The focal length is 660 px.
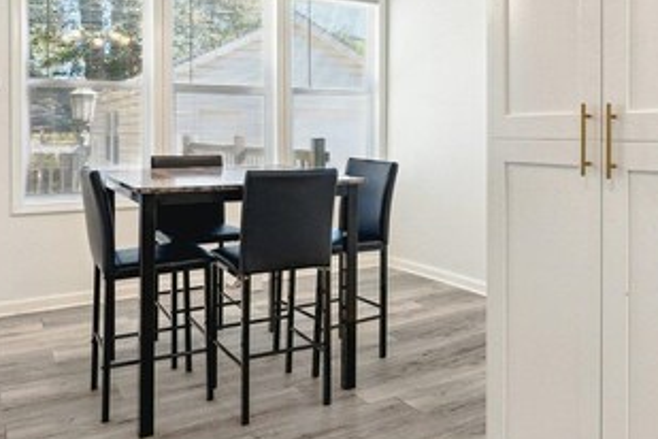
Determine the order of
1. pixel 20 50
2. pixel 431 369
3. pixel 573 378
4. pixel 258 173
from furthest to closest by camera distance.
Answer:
pixel 20 50
pixel 431 369
pixel 258 173
pixel 573 378

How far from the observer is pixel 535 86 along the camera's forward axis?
1886 mm

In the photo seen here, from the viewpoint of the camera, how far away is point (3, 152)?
4.27 meters

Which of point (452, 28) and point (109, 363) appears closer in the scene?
point (109, 363)

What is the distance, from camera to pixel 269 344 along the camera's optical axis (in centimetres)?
362

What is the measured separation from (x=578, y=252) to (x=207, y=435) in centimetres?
157

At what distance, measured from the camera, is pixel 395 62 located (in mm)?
5409

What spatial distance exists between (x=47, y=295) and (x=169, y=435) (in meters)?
2.21

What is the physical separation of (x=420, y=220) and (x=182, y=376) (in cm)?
257

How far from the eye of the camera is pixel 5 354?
3627 mm

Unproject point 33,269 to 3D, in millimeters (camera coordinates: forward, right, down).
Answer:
(4429, -1847, 290)

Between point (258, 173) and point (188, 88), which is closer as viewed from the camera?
point (258, 173)

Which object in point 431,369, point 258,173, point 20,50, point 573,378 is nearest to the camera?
point 573,378

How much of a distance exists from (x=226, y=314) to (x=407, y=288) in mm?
1323

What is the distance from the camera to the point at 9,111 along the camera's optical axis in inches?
168

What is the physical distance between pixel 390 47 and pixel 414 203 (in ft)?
4.35

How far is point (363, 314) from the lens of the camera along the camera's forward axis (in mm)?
4222

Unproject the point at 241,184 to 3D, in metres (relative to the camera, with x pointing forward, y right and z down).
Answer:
(2.66, -0.34, -0.15)

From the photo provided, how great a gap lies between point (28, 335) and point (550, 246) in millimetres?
3119

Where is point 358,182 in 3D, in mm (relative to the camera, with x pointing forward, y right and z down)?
(2860, 135, -168)

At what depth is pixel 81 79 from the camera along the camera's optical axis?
4.46m

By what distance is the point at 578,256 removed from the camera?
5.90ft

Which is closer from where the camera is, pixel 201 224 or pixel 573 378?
pixel 573 378
